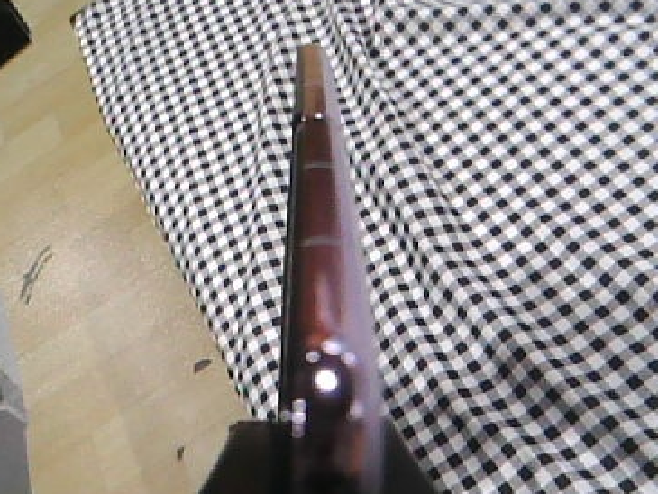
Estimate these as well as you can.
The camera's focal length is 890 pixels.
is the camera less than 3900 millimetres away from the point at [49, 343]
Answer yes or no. Yes
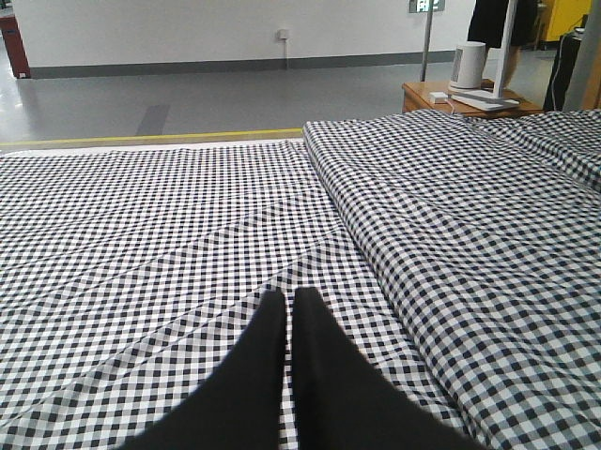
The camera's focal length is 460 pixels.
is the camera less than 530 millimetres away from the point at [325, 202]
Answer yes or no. No
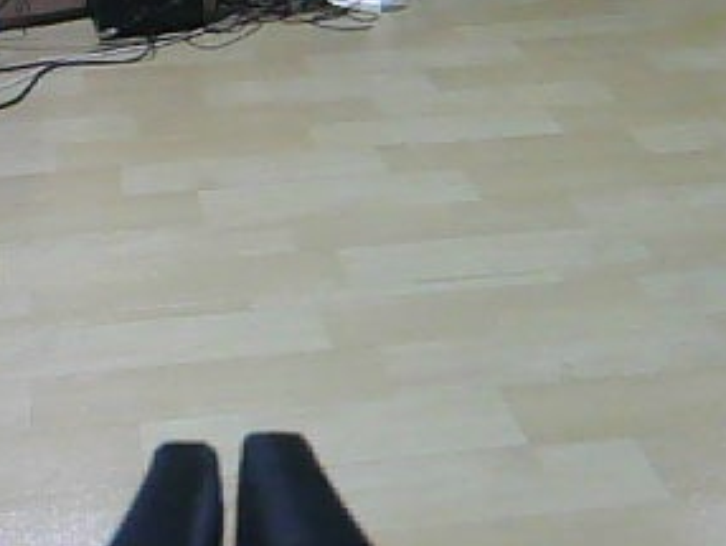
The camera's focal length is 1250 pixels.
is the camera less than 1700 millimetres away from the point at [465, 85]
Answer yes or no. No
